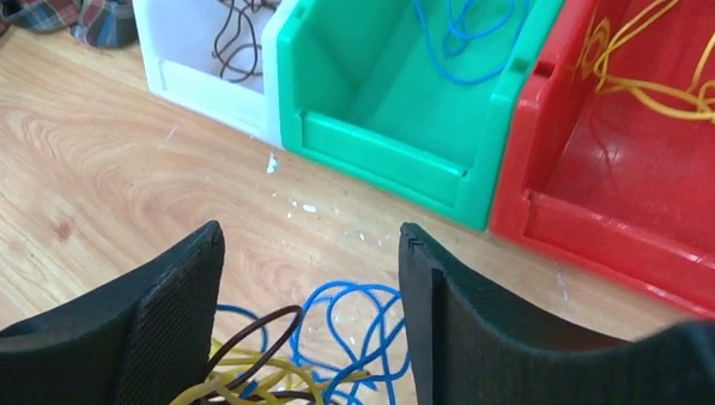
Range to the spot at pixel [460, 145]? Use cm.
The spot at pixel [460, 145] sits about 28 cm away.

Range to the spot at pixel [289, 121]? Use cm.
The spot at pixel [289, 121] sits about 27 cm away.

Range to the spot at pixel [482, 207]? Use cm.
The spot at pixel [482, 207] sits about 23 cm away.

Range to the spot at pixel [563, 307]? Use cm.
The spot at pixel [563, 307] sits about 24 cm away.

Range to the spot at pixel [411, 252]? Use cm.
The spot at pixel [411, 252] sits about 13 cm away.

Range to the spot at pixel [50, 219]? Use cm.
The spot at pixel [50, 219] sits about 38 cm away.

